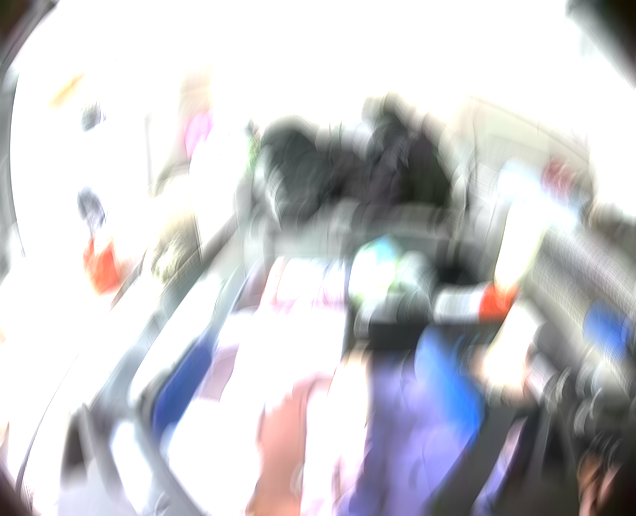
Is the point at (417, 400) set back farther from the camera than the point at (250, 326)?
No
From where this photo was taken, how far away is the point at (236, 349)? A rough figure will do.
248 millimetres
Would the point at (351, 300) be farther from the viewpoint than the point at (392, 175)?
No
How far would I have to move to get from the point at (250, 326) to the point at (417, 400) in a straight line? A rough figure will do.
204 millimetres
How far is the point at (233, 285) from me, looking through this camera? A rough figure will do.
355 millimetres
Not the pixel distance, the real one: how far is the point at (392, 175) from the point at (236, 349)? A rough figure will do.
860 millimetres
